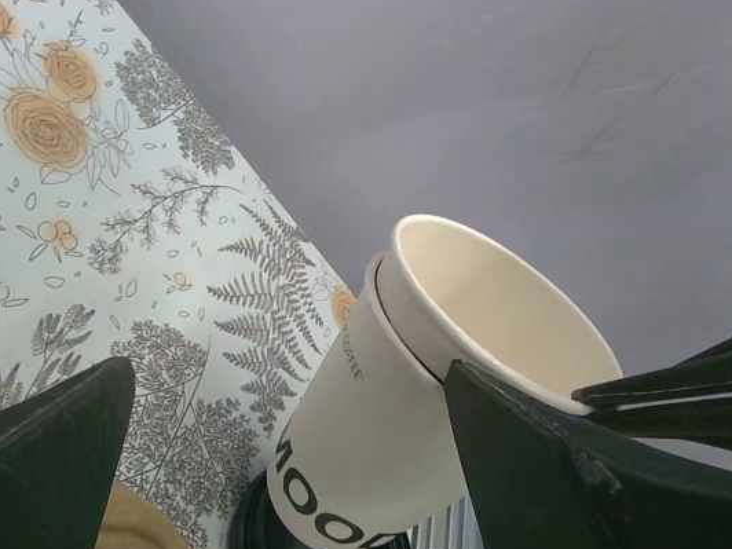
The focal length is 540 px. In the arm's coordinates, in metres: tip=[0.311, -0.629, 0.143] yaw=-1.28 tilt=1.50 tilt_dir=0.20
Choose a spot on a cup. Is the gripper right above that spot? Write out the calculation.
Cup: at (374, 427)
Going straight down, the gripper lands at: (68, 454)
Offset right in the image ≈ 0.039 m
Offset up in the image ≈ -0.004 m
Image right, in the arm's axes = (cos(yaw), sin(yaw)) = (cos(-1.28), sin(-1.28)) = (0.287, -0.958)
Image up, in the arm's axes = (-sin(yaw), cos(yaw)) = (0.958, 0.287)
Move = offset right × image right + offset up × image up = 0.039 × (0.287, -0.958) + (-0.004) × (0.958, 0.287) = (0.007, -0.039) m
Target = tip + move = (0.311, -0.629) + (0.007, -0.039) = (0.318, -0.668) m
Length of the move = √(0.007² + (-0.039)²) = 0.040 m
Lined up (within 0.02 m)? 0.040 ≥ 0.02, so no
